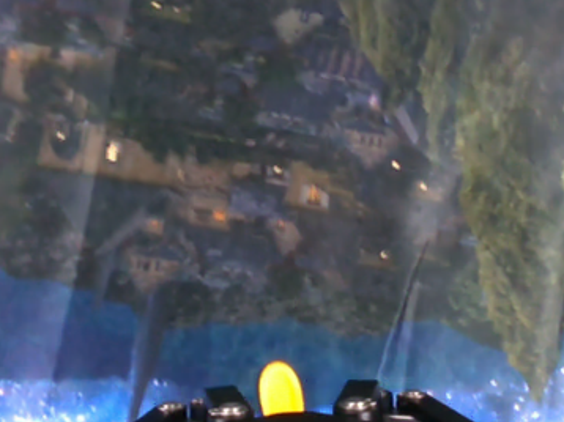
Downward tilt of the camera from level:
88 deg
